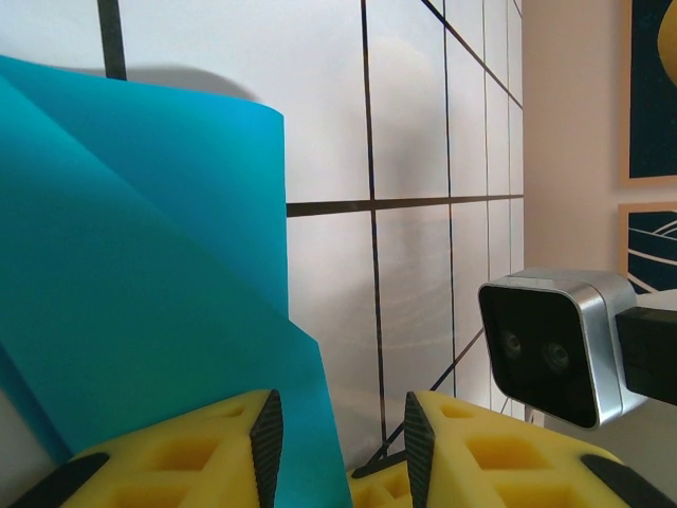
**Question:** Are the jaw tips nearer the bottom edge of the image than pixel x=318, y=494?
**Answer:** no

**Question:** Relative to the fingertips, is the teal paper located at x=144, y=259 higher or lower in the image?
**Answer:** higher

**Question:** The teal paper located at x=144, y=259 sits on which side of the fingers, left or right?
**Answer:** left

